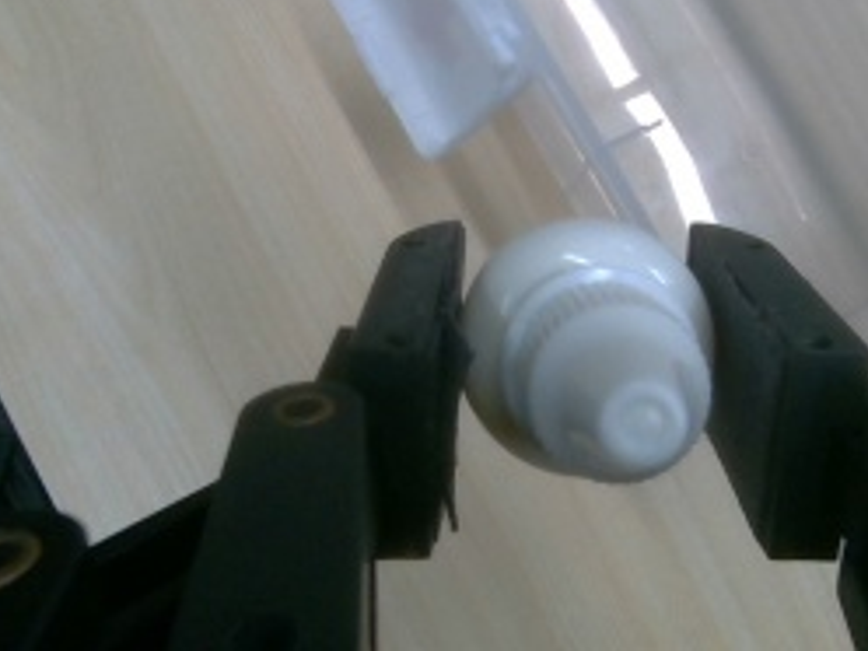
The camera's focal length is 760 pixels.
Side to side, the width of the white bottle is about 2.6 cm.
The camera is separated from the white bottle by 7.9 cm.
